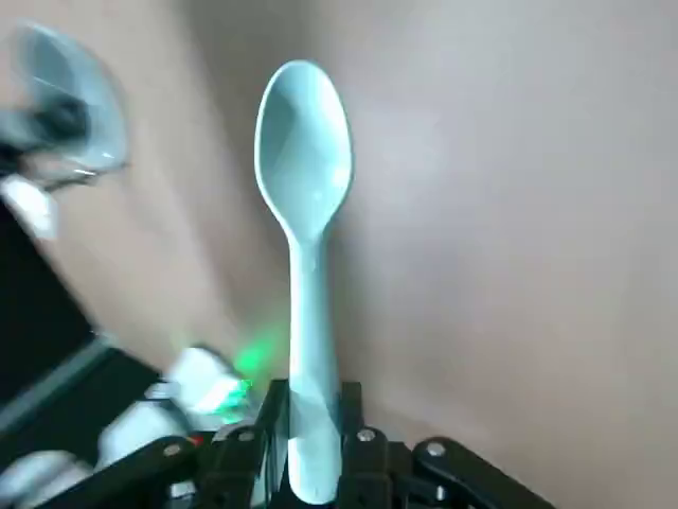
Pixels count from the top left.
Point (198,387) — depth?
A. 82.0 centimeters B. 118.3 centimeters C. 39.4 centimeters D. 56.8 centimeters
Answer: A. 82.0 centimeters
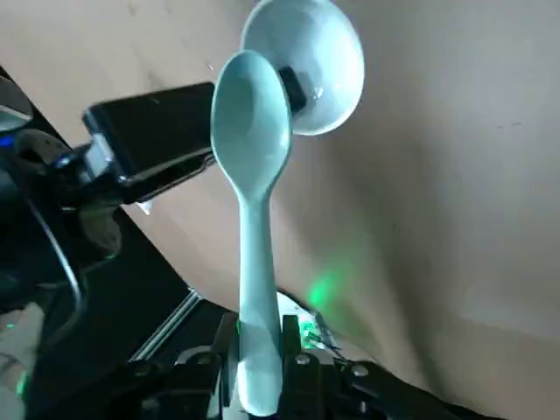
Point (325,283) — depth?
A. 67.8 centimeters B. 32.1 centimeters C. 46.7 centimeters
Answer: A. 67.8 centimeters
